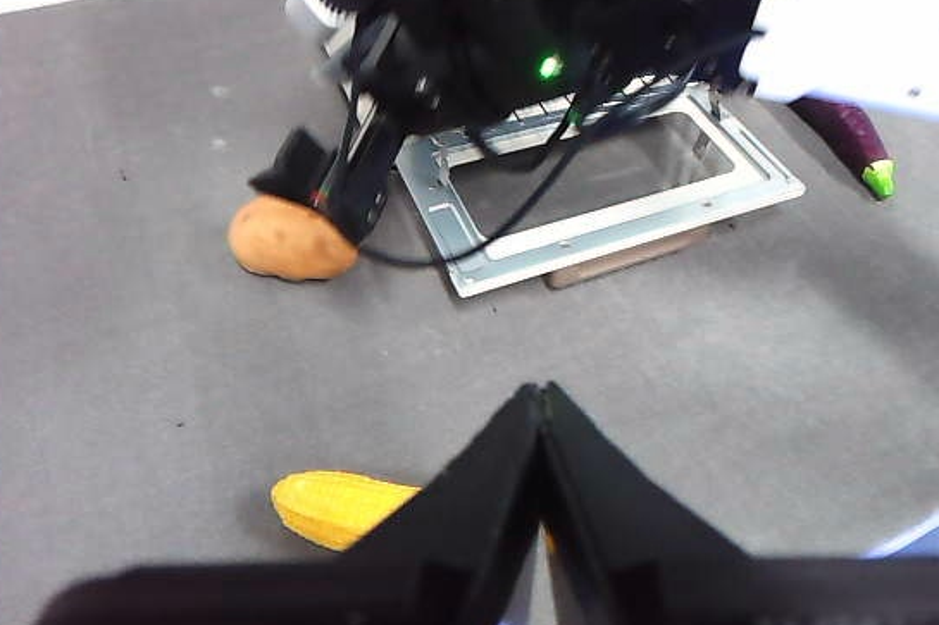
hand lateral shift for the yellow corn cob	11.4cm left.
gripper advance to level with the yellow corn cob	24.8cm.
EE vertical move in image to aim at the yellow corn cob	Down.
